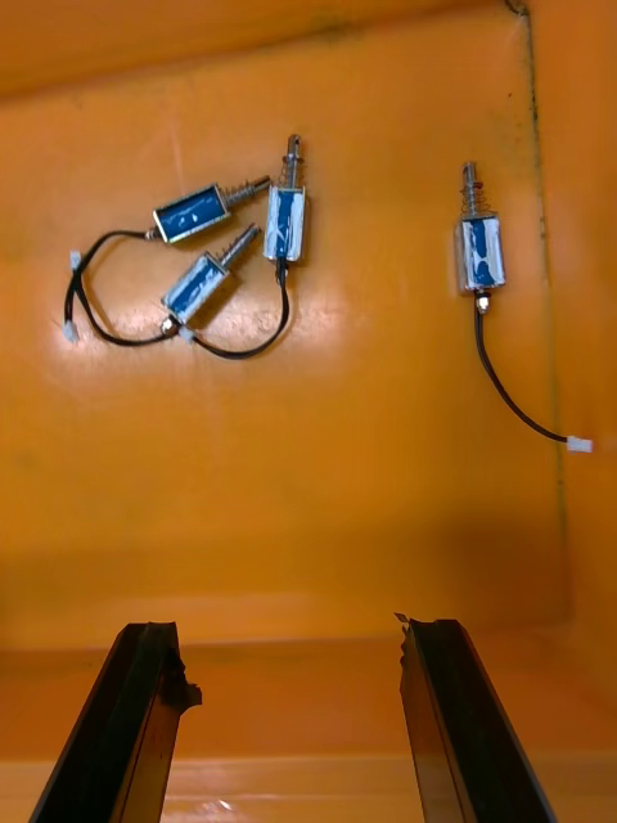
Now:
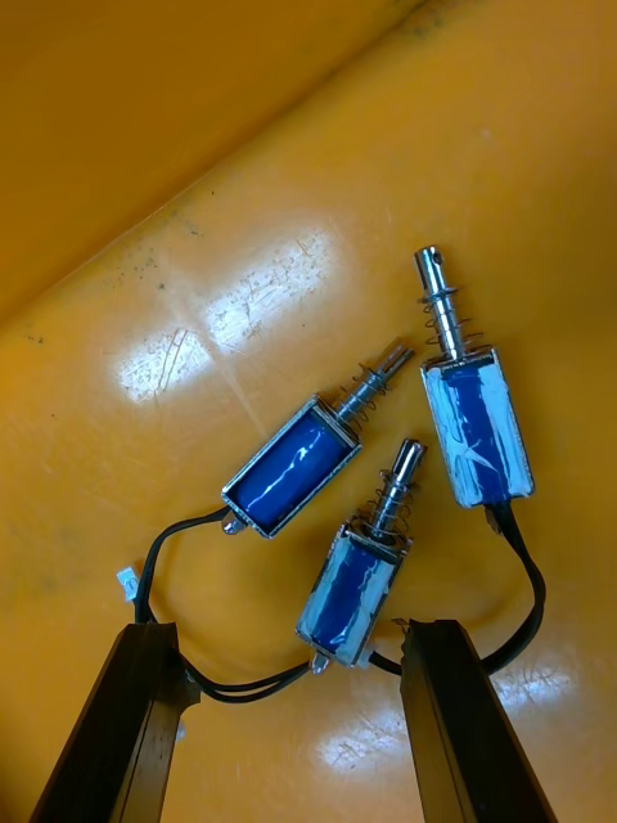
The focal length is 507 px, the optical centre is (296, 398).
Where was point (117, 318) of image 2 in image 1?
[131, 112]
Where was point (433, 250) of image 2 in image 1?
[297, 137]
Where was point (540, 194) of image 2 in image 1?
[353, 135]
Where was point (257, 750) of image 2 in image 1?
[108, 389]
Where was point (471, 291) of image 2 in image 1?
[309, 167]
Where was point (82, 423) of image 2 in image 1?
[86, 162]
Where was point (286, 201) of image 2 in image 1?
[241, 89]
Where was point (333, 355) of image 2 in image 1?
[235, 174]
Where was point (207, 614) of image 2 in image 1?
[113, 296]
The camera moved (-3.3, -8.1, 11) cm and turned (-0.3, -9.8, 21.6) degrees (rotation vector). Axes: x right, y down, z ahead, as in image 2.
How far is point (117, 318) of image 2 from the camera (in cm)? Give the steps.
In image 1: (131, 112)
Lens distortion: small
With the camera's turn undone = (131, 112) rotated by (0.3, 9.8, -21.6) degrees = (133, 185)
Disparity in y = 185 - 318 = -133 px
Pixels from centre = 185 - 398 = -213 px
Depth = (focal length * move down - pixels from centre * move ahead) / disparity = (507 * (-8.1) - (-213) * 11) / (-133) = (-4106.7 - (-2343)) / (-133) = -1763.7 / (-133) = 13.3 cm
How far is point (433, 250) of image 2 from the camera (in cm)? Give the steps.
In image 1: (297, 137)
Lens distortion: small
With the camera's turn undone = (297, 137) rotated by (0.3, 9.8, -21.6) degrees = (285, 136)
Disparity in x = 285 - 433 = -148 px
Pixels from centre = 285 - 296 = -11 px
Depth = (focal length * move right - pixels from centre * move ahead) / disparity = (507 * (-3.3) - (-11) * 11) / (-148) = (-1673.1 - (-121)) / (-148) = -1552.1 / (-148) = 10.5 cm
